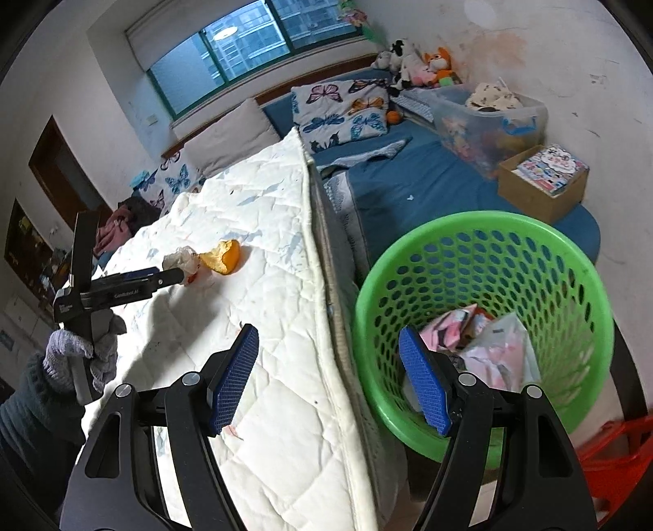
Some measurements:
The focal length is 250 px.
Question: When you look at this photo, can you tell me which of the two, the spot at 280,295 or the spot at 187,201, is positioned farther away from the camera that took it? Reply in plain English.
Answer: The spot at 187,201 is more distant.

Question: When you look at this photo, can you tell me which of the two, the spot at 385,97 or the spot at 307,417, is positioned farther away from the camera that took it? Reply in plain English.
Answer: The spot at 385,97 is more distant.

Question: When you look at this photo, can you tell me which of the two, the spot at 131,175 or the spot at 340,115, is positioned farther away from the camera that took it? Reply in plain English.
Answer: The spot at 131,175 is more distant.

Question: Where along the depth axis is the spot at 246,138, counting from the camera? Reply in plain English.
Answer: 1.4m or so.

